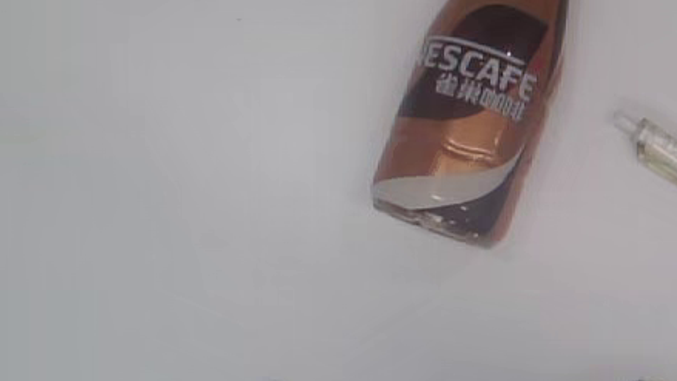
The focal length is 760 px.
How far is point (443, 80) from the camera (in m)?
0.287
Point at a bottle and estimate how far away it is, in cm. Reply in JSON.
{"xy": [480, 88], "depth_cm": 28.3}
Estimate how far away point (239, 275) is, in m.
0.348
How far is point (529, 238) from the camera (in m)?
0.342
